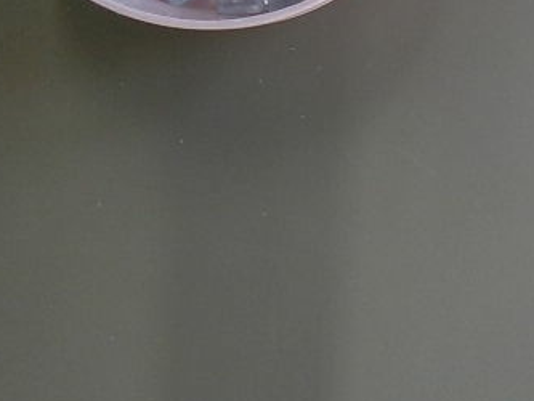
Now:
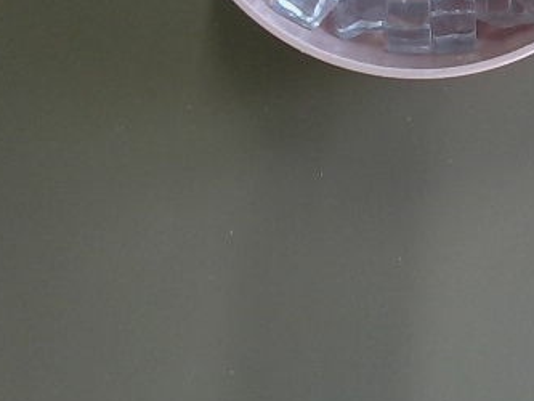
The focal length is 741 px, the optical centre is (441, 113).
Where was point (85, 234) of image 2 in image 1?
out of view
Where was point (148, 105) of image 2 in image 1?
[5, 92]
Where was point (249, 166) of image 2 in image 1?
[109, 141]
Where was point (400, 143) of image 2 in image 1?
[253, 105]
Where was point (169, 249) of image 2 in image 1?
[38, 229]
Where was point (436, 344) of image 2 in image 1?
[305, 291]
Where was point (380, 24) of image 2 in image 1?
out of view
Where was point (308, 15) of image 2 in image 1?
out of view
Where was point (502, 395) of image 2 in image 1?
[371, 332]
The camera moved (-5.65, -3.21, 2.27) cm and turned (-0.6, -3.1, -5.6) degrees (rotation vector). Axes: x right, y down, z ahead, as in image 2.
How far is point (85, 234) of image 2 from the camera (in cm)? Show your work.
Match in image 1: out of view, so can't triangulate
Estimated depth ≈ 37.9 cm
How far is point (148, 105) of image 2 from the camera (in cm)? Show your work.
Match in image 1: (5, 92)
Lens distortion: small
Without the rotation = (5, 92) rotated by (0.6, 3.1, 5.6) degrees = (61, 46)
Shift in x = 61 - 148 = -87 px
Pixels from centre = 61 - 441 = -380 px
Depth = (focal length * move right - pixels from centre * move ahead) / shift = (741 * (-5.65) - (-380) * 2.27) / (-87) = (-4186.65 - (-862.6)) / (-87) = -3324.05 / (-87) = 38.2 cm
